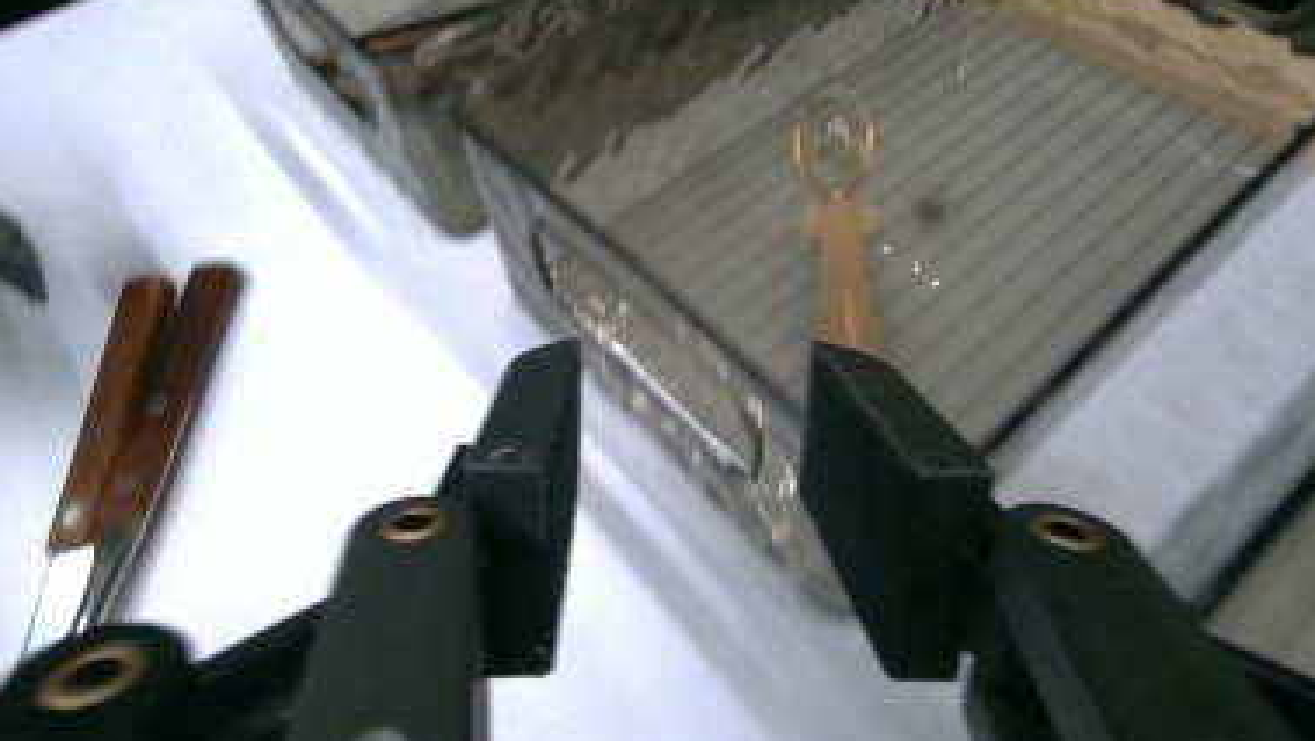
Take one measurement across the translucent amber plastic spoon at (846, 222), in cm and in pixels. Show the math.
True size ≈ 2.4 cm
Endpoints: (811, 224), (877, 221)
Apparent size = sqrt((877 - 811)^2 + (224 - 221)^2) = 66 px
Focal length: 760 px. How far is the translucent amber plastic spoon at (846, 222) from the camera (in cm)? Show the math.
Distance = focal length * true size / apparent size = 760 * 2.4 / 66 = 27.6 cm
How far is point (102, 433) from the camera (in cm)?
22.9
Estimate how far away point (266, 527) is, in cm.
21.8
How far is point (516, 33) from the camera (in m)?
0.23
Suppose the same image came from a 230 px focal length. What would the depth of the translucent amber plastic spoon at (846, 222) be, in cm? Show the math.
Distance = focal length * true size / apparent size = 230 * 2.4 / 66 = 8.4 cm
